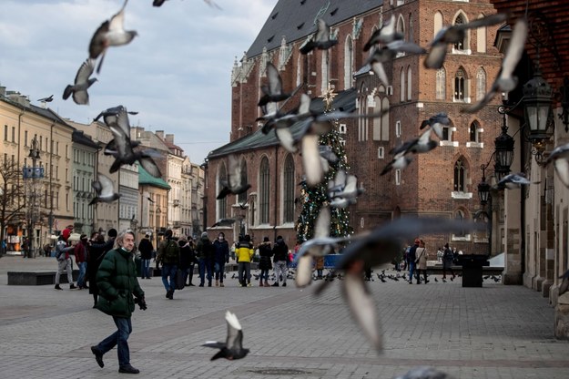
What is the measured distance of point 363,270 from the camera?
3943 mm

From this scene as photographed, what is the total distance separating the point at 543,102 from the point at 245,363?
190 inches

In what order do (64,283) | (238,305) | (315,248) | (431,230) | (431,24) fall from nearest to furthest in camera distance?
(431,230)
(315,248)
(238,305)
(64,283)
(431,24)

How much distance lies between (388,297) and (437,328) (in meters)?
11.0

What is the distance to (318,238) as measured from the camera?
457cm

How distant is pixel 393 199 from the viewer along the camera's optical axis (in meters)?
75.8

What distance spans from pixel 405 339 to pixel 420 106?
55781 millimetres

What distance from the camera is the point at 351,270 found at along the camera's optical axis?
11.8 feet

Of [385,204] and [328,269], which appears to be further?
[385,204]

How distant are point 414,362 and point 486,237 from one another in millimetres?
57397

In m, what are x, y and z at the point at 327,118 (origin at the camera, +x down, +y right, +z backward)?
(-0.27, 0.16, -4.51)

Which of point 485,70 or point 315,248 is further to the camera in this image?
point 485,70

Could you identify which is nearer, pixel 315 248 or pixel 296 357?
pixel 315 248

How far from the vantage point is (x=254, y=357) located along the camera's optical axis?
14117 mm

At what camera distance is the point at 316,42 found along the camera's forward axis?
535 cm

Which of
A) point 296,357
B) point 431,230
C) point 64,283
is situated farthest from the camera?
point 64,283

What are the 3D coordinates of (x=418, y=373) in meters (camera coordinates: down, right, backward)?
(0.77, 0.56, -4.93)

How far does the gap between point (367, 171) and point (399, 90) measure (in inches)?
248

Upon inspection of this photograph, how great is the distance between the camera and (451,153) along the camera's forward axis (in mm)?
72875

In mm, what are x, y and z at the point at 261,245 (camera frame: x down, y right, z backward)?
(1714, -697, -35938)

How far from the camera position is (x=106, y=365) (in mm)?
13344

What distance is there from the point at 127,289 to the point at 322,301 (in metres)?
15.4

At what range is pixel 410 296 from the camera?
100ft
